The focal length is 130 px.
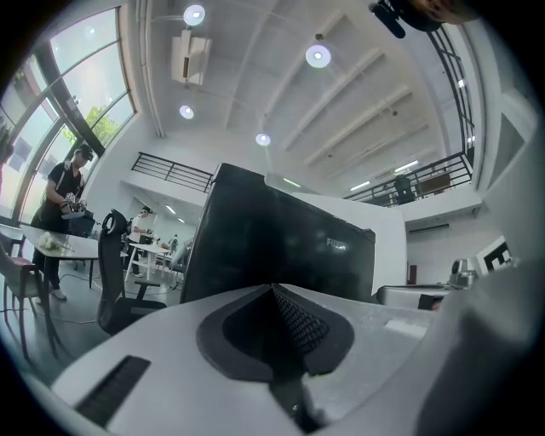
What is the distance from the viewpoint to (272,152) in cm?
602.5

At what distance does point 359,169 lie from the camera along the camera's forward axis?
229.29 inches

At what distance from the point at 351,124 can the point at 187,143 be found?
6.684 metres

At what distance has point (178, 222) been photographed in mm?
6063

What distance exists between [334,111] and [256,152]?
12.287ft

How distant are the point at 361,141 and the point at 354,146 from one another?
394 millimetres

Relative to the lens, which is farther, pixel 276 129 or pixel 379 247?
pixel 276 129

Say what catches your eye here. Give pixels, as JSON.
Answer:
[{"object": "fridge", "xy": [272, 248]}]

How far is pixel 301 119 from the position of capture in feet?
14.628

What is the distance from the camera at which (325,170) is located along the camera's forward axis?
6650mm

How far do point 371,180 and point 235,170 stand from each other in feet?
26.126

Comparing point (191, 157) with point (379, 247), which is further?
point (191, 157)

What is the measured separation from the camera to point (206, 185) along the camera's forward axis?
442.8 centimetres

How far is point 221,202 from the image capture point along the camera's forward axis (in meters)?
0.143

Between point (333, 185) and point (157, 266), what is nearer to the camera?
point (157, 266)

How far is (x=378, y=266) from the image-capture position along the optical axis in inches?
65.57

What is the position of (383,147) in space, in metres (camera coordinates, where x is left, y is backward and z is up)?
(-5.028, -4.285, 3.231)

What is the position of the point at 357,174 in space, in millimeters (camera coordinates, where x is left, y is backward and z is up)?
(-4691, -6151, 2443)
